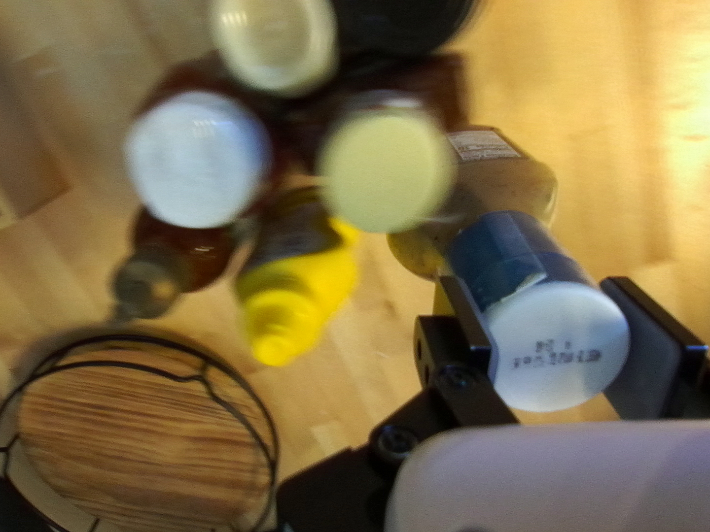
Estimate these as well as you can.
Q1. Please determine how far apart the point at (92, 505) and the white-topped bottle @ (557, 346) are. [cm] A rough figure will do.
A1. 50 cm

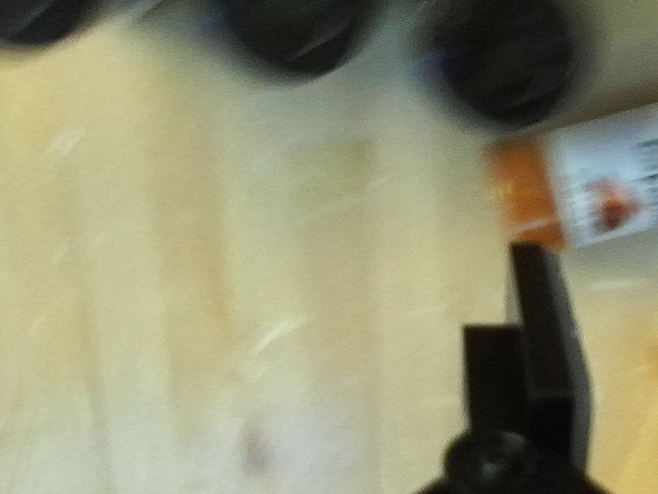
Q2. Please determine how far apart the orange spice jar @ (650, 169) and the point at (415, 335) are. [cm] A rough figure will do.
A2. 12 cm

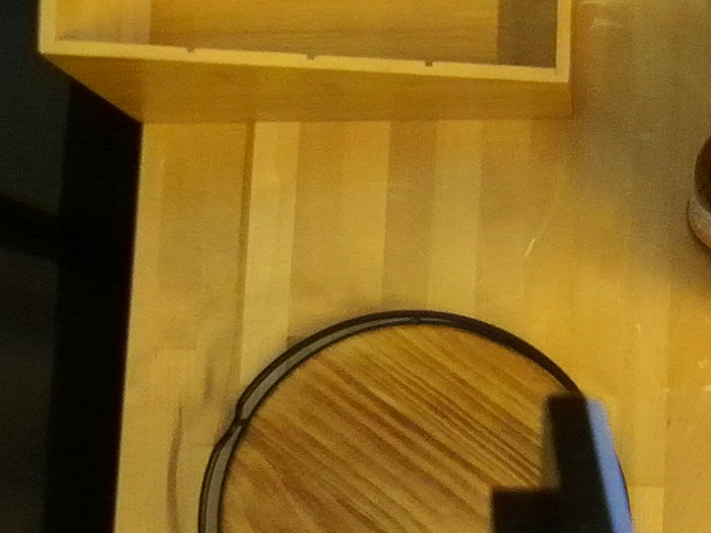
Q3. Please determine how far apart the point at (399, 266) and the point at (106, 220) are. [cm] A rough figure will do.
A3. 39 cm

